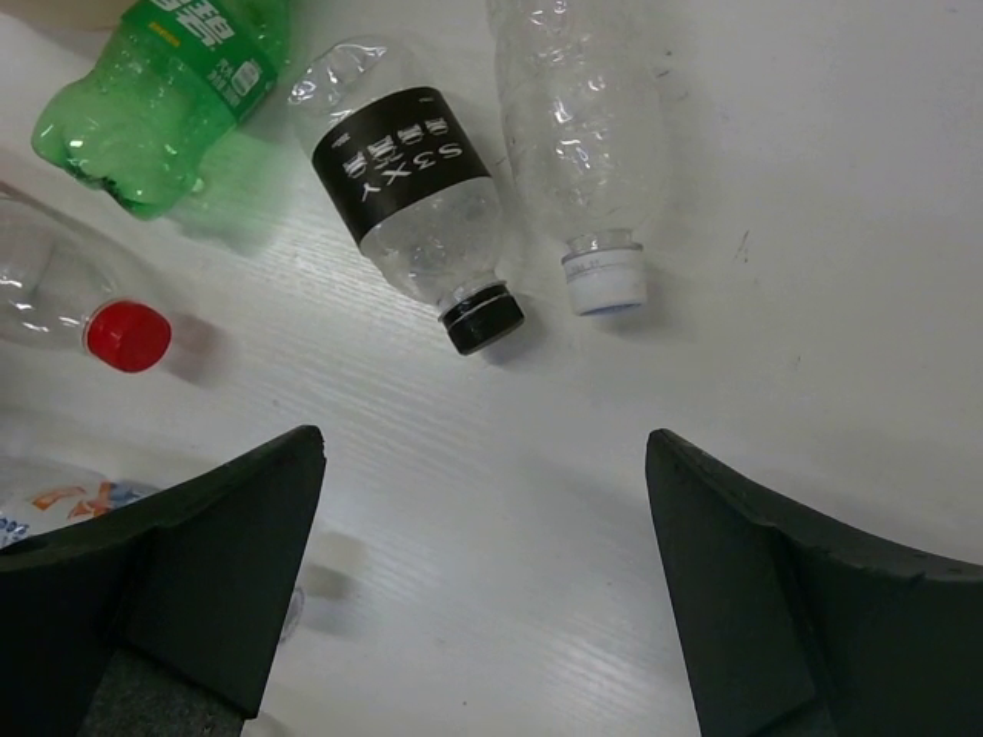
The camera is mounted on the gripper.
Q: Okay, and how long is the labelled bottle at (401, 169)? Answer in cm.
A: roughly 13.5 centimeters
Q: Is the labelled bottle at (401, 169) more than 2 centimeters wide, edge to edge? Return a boolean.
A: true
Q: Which is the more faraway one, the labelled bottle at (401, 169) or the red cap at (128, 337)?
A: the red cap
Q: Between the green bottle at (186, 68) and the labelled bottle at (401, 169), what's the distance? Answer in cm.
A: roughly 11.6 centimeters
